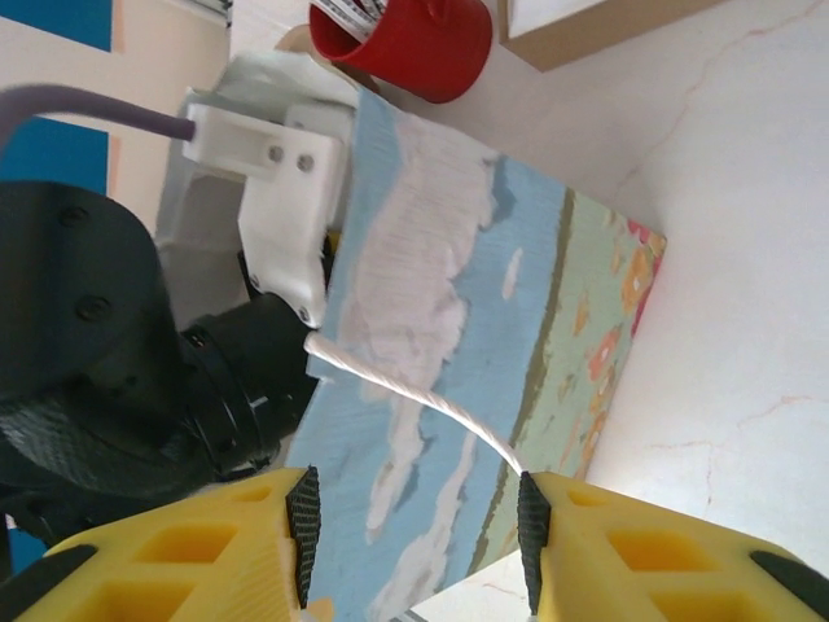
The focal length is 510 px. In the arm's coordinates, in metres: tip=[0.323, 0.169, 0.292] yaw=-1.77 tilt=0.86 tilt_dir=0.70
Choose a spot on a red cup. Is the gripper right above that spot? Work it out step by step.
Red cup: at (428, 46)
Spot straight below the gripper: (735, 380)
Gap right in the image ≈ -0.182 m
Gap up in the image ≈ 0.239 m
Image right, in the arm's axes = (cos(yaw), sin(yaw)) = (cos(-1.77), sin(-1.77)) = (-0.198, -0.980)
Image up, in the arm's axes = (-sin(yaw), cos(yaw)) = (0.980, -0.198)
Move = gap right × image right + gap up × image up = -0.182 × (-0.198, -0.980) + 0.239 × (0.980, -0.198) = (0.270, 0.131) m
Target = tip + move = (0.323, 0.169) + (0.270, 0.131) = (0.593, 0.300) m
Distance to move = √(0.270² + 0.131²) = 0.300 m
Lined up (within 0.02 m)? 0.300 ≥ 0.02, so no
